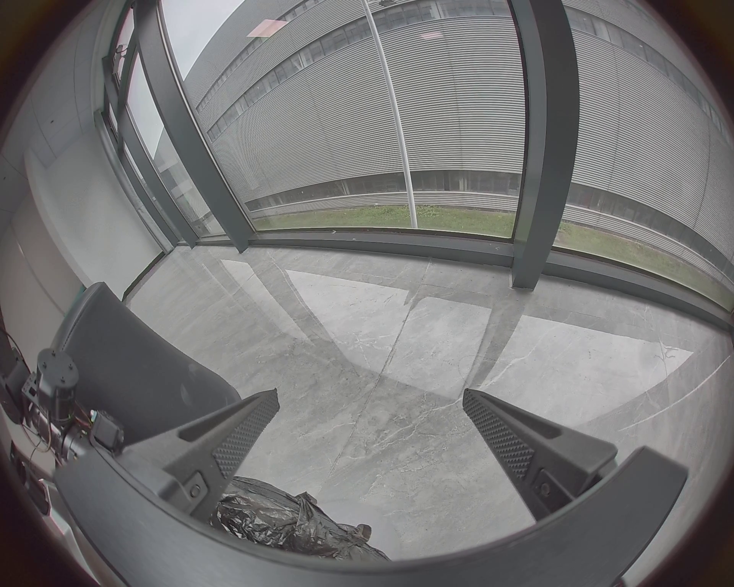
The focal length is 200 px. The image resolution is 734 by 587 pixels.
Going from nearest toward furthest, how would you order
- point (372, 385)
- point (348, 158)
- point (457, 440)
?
point (457, 440), point (372, 385), point (348, 158)

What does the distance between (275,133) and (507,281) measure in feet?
3.277

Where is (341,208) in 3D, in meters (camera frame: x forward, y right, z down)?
(0.788, -0.103, -0.359)

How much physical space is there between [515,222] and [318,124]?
72.3 cm

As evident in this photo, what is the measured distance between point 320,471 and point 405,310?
430 millimetres

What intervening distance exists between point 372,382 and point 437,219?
0.572 metres

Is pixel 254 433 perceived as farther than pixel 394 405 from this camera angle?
No

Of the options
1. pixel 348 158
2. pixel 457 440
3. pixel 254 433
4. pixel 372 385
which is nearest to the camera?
pixel 254 433

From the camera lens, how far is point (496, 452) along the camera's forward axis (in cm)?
5.8

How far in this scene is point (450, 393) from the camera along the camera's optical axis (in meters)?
0.358

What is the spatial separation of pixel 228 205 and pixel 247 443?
4.521 ft

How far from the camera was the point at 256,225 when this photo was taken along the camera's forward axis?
44.99 inches

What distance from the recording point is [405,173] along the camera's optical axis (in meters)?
0.575

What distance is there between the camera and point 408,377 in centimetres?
40.7

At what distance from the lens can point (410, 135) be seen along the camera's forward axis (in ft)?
1.548

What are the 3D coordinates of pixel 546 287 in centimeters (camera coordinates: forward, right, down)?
(44.1, 51.4, -1.9)

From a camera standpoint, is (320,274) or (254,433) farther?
(320,274)

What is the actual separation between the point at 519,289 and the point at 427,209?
0.391m

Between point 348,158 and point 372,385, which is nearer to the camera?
point 372,385

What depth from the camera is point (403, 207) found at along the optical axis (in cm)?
67.3

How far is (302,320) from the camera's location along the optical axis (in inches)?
23.91

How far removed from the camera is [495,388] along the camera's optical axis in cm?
33.3

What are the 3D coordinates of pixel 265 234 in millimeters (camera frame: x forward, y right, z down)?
(1125, -628, -374)
